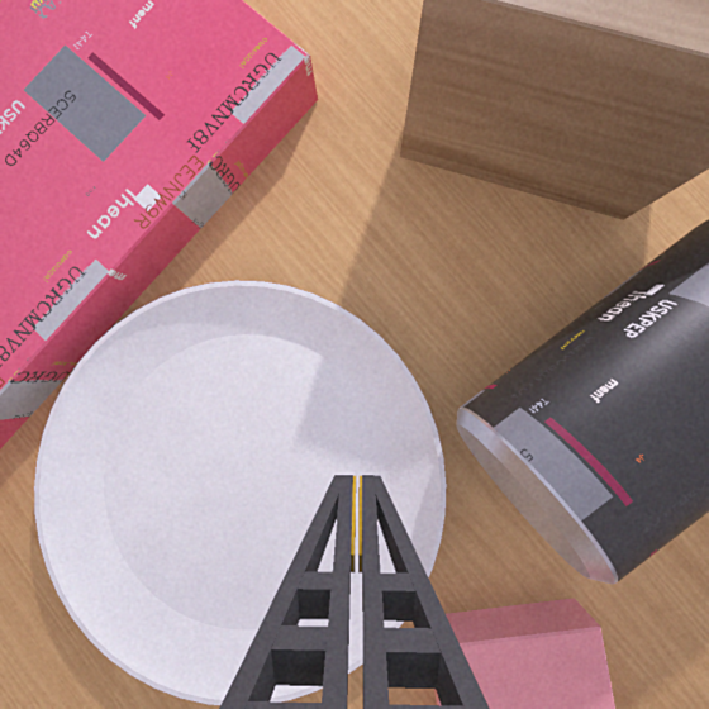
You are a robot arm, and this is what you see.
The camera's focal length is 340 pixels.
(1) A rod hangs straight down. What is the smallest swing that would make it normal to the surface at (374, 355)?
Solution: 30°
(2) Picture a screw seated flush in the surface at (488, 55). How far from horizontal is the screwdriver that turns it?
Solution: 0°
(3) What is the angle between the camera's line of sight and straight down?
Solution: 4°
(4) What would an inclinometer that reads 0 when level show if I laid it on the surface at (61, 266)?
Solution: 0°
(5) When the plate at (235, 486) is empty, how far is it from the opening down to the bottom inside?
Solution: 1.0 centimetres
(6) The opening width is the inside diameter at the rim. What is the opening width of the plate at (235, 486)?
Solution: 16.9 centimetres
